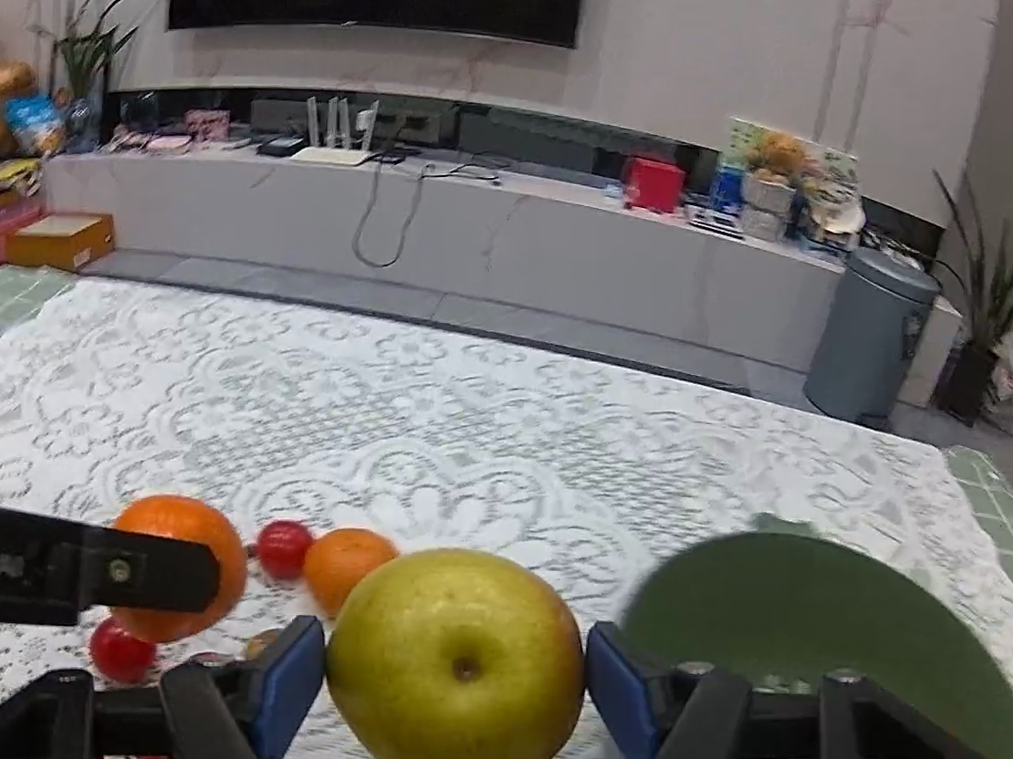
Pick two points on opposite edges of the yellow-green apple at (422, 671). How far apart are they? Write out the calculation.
Physical size: about 5.2 cm
Edge pixels: (327, 671), (583, 671)
Size in pixels = 583 - 327 = 256 px
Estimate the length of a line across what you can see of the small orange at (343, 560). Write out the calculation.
Physical size: about 4.2 cm
Edge pixels: (311, 592), (374, 531)
Size in pixels = sqrt((374 - 311)^2 + (592 - 531)^2) = 88 px
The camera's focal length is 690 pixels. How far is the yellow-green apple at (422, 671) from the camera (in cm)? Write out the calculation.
Depth = focal length * physical size / size in pixels = 690 * 5.2 / 256 = 14.0 cm
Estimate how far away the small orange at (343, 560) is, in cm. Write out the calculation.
Depth = focal length * physical size / size in pixels = 690 * 4.2 / 88 = 32.9 cm
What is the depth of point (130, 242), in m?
1.876
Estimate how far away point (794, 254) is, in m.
1.568
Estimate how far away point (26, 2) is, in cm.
163.6
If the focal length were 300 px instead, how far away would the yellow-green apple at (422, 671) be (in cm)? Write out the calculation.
Depth = focal length * physical size / size in pixels = 300 * 5.2 / 256 = 6.1 cm
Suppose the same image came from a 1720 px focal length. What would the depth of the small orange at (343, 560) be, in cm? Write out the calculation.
Depth = focal length * physical size / size in pixels = 1720 * 4.2 / 88 = 82.1 cm
